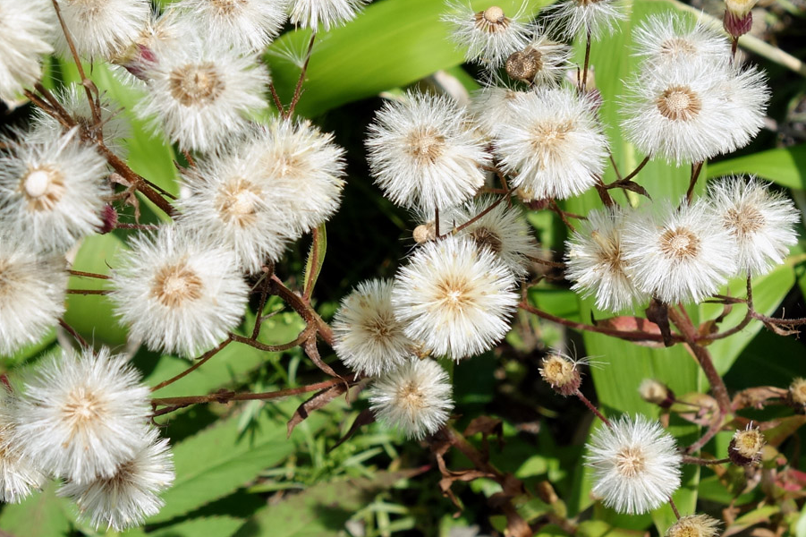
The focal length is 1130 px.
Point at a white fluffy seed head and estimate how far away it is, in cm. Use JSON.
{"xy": [693, 109], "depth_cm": 15.3}
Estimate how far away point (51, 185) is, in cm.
13.7
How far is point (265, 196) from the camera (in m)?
0.14
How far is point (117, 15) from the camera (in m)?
0.15
